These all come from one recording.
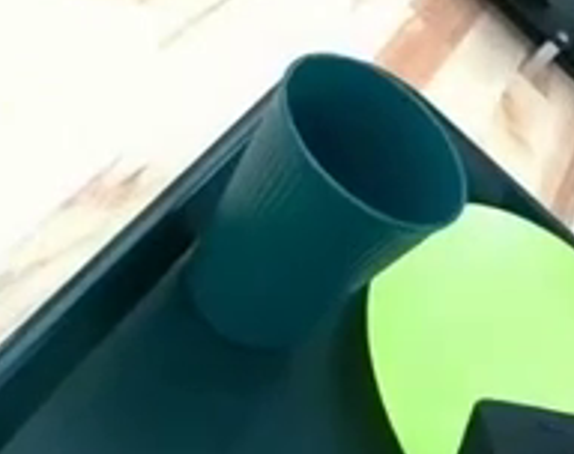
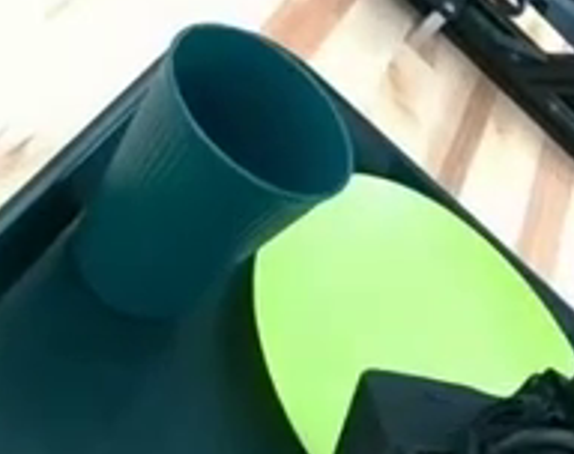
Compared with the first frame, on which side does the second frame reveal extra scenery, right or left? right
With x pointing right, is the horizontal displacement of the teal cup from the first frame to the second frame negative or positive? negative
